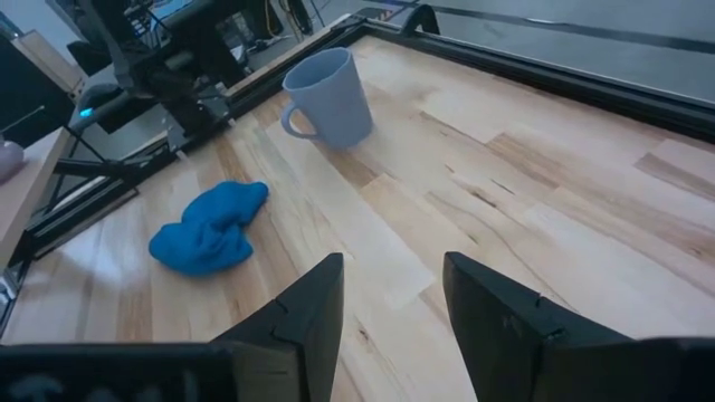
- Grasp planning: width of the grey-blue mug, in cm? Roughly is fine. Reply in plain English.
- Maybe 10 cm.
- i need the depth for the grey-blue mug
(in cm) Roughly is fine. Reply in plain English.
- Maybe 39 cm.
